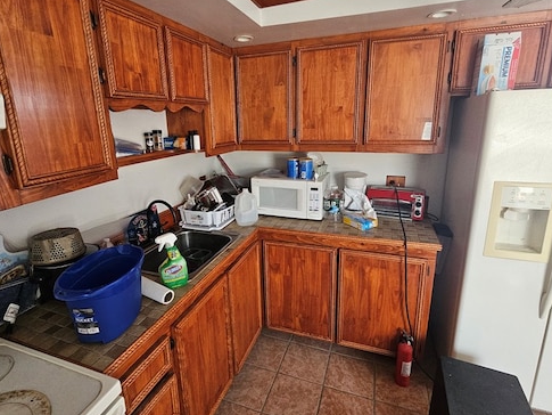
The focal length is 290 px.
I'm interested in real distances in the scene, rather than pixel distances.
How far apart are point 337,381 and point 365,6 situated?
7.21 ft

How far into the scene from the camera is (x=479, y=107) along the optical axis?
1476mm

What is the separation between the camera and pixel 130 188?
172 centimetres

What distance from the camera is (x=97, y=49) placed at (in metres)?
1.08

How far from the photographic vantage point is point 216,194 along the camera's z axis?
1980 millimetres

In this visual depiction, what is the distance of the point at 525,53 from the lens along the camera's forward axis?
1.55 m

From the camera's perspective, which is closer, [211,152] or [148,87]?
[148,87]

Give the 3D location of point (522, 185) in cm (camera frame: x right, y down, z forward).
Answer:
(114, -11, 138)

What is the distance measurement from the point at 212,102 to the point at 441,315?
2.08 metres

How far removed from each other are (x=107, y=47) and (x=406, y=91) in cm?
164

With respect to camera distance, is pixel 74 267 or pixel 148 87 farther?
pixel 148 87

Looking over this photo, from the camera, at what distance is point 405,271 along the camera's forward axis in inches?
71.0

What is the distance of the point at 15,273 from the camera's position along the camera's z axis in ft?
3.80

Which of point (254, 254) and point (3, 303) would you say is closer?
point (3, 303)

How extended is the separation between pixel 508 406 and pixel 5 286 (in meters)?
2.15

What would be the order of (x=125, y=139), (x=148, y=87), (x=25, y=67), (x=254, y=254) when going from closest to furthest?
(x=25, y=67) < (x=148, y=87) < (x=125, y=139) < (x=254, y=254)

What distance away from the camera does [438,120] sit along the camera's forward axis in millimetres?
1760

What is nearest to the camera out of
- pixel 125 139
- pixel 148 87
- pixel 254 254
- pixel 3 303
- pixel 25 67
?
pixel 25 67

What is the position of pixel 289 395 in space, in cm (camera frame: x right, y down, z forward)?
(8, 113, 183)

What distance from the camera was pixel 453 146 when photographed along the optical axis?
75.8 inches

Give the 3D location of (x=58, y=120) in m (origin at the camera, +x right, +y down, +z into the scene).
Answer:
(-0.77, -0.31, 0.97)

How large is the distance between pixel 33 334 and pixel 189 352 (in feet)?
1.97

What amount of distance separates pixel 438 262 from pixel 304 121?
1.35 meters
